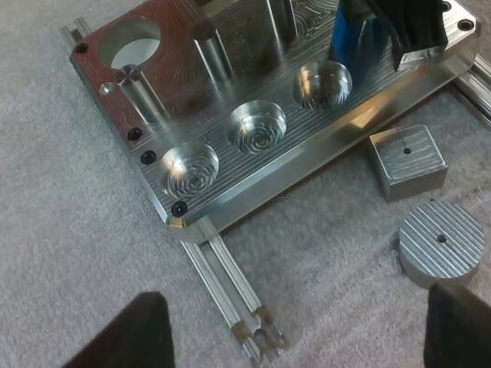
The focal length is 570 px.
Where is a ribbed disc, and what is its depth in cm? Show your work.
Position in the image: (441, 239)
Edges: (400, 246), (484, 242)
Size in the image = sqrt((484 - 400)**2 + (246 - 242)**2) = 84 px
Actual size ~ 4.8 cm
Depth = focal length * actual size / size in the image = 570 * 4.8 / 84 = 32.6 cm
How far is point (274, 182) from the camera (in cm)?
36.9
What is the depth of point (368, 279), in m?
0.369
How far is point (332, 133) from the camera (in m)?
0.367
